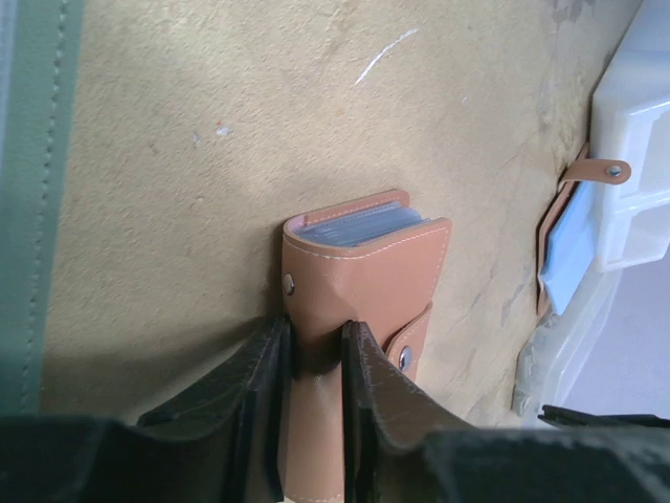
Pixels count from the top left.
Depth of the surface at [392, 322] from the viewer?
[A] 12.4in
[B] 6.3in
B
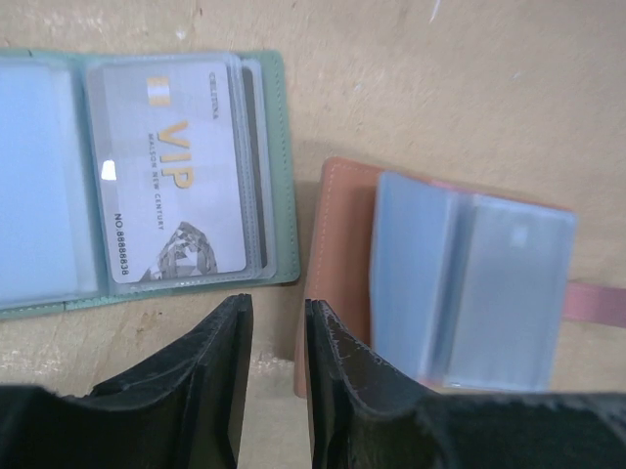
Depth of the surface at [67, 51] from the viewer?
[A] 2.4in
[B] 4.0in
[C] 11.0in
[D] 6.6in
D
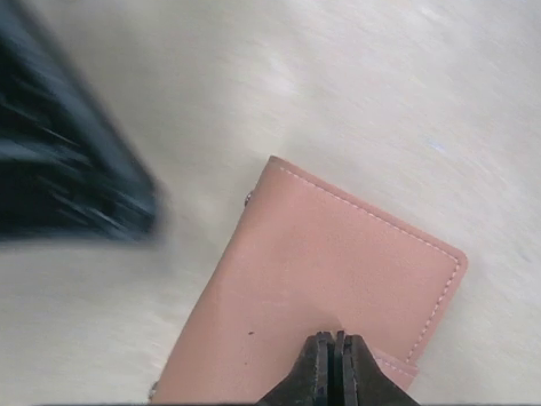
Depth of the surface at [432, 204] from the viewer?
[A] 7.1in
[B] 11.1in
A
